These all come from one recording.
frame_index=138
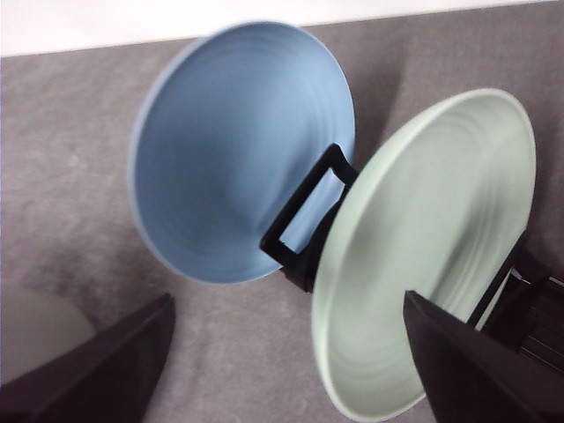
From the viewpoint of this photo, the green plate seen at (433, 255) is 27.1 centimeters away.
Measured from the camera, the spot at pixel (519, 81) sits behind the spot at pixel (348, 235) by 20.5 centimeters.
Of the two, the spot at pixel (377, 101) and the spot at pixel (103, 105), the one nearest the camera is the spot at pixel (377, 101).
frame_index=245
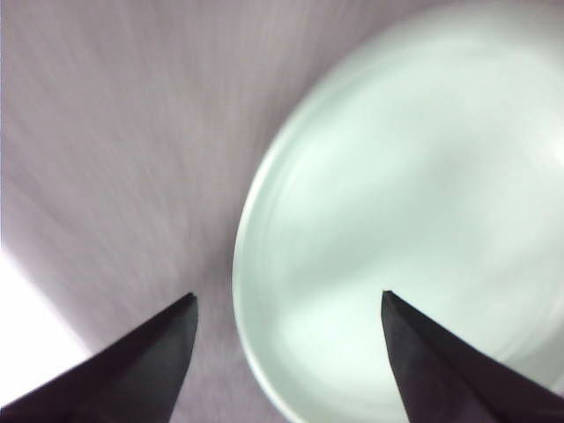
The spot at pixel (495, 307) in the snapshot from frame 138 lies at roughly 29.2 centimeters from the camera.
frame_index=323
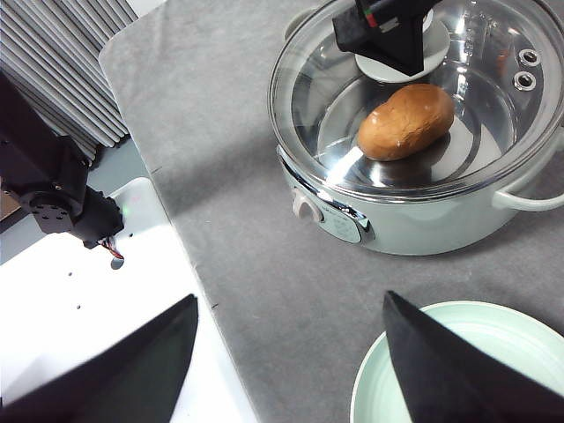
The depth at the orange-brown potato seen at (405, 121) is 36.0 centimeters.
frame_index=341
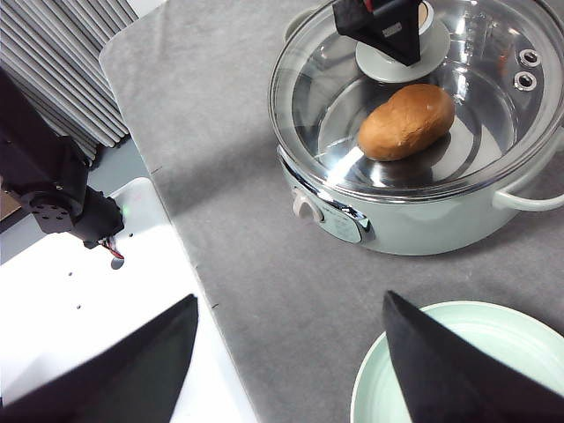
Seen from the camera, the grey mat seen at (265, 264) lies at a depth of 44.9 centimeters.
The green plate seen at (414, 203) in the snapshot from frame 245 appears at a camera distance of 18.1 centimeters.
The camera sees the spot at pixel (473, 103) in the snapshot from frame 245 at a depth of 17.1 centimeters.
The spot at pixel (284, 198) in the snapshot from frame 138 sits 35.0 centimeters from the camera.
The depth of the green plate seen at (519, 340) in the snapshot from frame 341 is 34.1 centimeters.
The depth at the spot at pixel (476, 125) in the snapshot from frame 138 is 23.5 centimeters.
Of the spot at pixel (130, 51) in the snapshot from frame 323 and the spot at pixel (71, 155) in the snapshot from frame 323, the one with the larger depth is the spot at pixel (130, 51) in the snapshot from frame 323.
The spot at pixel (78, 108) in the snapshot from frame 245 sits 15.0 centimeters from the camera.
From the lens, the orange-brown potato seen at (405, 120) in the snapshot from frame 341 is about 36.1 centimeters away.
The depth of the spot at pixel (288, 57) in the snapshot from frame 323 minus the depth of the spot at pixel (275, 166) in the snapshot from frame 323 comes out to -11.7 centimeters.
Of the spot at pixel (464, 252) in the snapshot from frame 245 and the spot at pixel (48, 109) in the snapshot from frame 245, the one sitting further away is the spot at pixel (464, 252) in the snapshot from frame 245.
